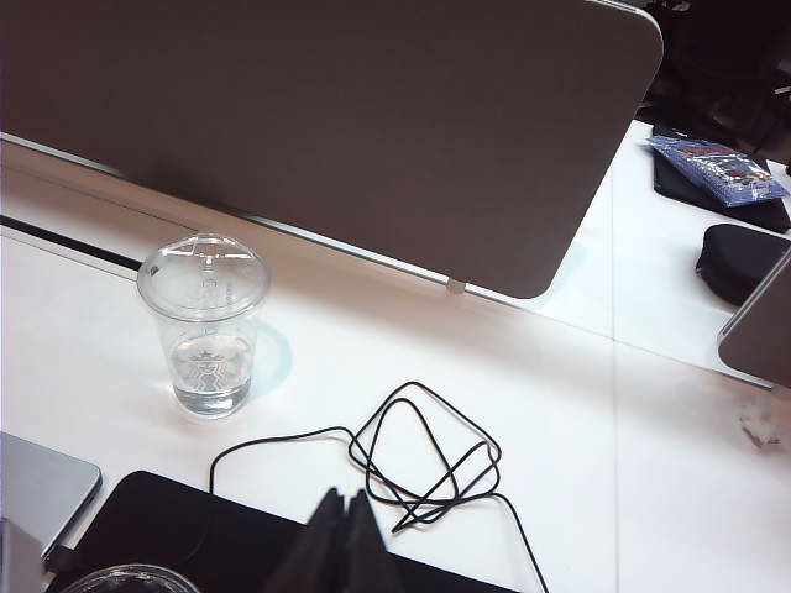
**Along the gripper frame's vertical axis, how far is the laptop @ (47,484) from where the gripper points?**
Down 0.256 m

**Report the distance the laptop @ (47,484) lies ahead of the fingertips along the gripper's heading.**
About 0.214 m

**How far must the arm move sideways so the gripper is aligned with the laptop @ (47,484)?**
Left 0.258 m

